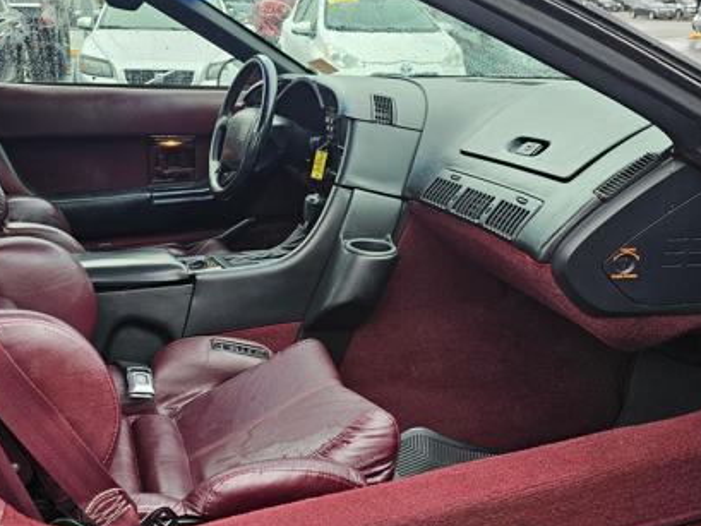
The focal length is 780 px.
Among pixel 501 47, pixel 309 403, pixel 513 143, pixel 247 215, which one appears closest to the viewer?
pixel 309 403

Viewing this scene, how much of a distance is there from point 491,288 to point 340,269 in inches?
16.6

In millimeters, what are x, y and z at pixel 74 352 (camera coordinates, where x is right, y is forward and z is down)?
(-476, 1323, 154)

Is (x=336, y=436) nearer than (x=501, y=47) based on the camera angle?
Yes

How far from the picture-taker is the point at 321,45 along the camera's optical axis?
326cm

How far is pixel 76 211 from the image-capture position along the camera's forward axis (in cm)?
316

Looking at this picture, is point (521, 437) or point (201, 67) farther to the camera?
point (201, 67)

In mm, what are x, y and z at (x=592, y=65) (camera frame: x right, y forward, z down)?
(379, 1254, -311)

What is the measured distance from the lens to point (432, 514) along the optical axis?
126 cm

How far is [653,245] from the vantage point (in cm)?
158

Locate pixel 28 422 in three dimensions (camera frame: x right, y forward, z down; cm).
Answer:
(-50, 119, 25)

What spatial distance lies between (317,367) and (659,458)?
2.45 feet

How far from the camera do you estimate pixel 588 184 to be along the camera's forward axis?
172cm

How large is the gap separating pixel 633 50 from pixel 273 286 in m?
1.26

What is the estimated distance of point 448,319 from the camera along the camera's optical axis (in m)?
2.27

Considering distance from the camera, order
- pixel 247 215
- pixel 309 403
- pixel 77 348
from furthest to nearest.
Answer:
pixel 247 215
pixel 309 403
pixel 77 348

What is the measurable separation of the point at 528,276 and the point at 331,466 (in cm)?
72

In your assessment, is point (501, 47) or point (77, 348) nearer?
point (77, 348)

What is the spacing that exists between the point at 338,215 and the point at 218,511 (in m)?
1.21

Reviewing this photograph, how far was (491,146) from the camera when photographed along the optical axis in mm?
2166

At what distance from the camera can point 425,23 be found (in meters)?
3.20

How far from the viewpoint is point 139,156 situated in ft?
11.3

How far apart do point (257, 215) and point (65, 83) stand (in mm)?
1224
